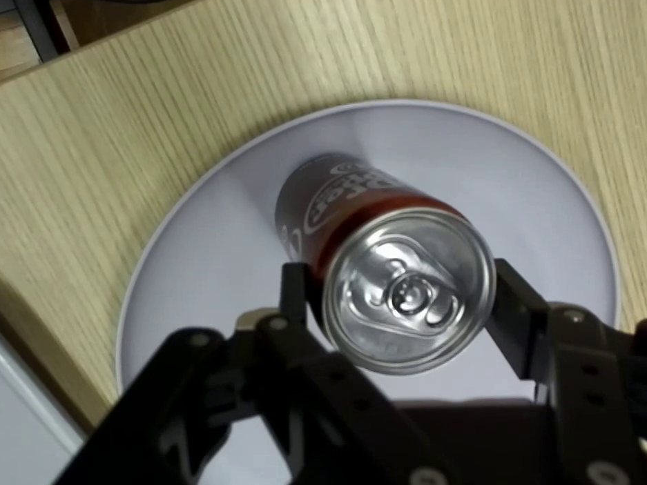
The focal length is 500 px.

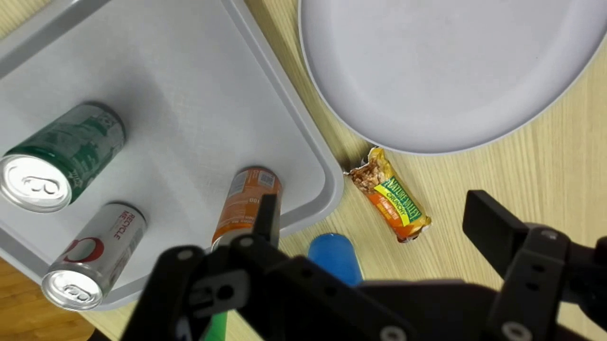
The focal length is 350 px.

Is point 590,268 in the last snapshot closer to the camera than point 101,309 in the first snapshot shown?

yep

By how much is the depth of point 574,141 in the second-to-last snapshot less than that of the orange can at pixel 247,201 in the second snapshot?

5.7 cm

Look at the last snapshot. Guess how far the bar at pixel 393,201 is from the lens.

~37.1 cm

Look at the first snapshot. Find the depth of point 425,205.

~14.9 cm

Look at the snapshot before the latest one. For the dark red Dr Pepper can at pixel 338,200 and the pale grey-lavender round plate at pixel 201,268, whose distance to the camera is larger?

the pale grey-lavender round plate

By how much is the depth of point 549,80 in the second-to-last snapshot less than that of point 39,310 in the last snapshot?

136.4 cm

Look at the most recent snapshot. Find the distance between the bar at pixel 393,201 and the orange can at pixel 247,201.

~15.7 cm

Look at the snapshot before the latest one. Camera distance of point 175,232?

~22.9 cm

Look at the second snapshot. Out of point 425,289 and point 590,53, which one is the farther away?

point 590,53

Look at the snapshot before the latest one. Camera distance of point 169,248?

~23.2 cm

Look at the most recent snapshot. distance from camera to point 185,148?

~36.3 cm

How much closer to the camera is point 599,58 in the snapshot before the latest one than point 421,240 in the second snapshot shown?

18.8 cm

